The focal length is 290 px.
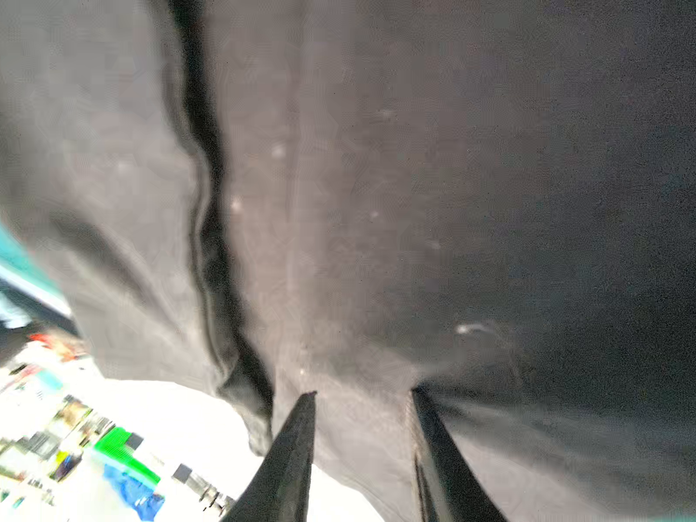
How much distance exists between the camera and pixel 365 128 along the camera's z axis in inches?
1.99

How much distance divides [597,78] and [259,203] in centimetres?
6.8

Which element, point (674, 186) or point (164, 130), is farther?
point (164, 130)

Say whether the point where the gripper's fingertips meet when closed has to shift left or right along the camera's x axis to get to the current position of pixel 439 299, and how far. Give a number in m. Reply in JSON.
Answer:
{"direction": "right", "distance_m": 0.020}

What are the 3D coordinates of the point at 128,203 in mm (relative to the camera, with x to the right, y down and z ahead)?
(-65, -16, 89)

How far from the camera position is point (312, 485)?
22.5 centimetres

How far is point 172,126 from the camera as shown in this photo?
62 mm

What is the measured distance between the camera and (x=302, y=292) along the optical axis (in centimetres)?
9.2

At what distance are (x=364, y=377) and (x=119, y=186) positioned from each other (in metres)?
0.09

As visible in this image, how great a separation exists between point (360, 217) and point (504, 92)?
34mm

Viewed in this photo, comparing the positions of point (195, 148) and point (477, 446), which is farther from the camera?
point (477, 446)

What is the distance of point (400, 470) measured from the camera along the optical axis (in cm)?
14.0

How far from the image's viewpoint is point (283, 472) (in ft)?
0.22

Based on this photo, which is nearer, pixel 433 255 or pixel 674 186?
pixel 674 186

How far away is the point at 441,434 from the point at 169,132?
0.09 metres

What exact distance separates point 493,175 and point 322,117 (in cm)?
3.1

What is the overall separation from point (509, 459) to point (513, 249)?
0.237 feet

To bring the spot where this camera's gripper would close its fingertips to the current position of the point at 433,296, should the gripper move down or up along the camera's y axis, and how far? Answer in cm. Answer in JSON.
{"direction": "up", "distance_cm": 3.8}

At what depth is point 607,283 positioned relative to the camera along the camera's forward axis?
53mm

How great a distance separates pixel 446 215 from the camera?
0.187 feet

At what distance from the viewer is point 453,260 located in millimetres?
64

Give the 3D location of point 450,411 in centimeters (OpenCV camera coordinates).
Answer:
(3.2, 4.3, 9.2)

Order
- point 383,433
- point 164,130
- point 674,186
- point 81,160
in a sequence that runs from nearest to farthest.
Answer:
point 674,186 < point 164,130 < point 81,160 < point 383,433

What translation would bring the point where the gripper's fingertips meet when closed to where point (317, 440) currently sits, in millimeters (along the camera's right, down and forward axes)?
(-18, 42, 62)

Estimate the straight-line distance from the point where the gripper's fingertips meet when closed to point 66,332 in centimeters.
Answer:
26.5

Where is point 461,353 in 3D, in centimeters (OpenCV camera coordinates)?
(3.0, 2.3, 7.8)

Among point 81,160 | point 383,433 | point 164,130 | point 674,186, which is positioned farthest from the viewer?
point 383,433
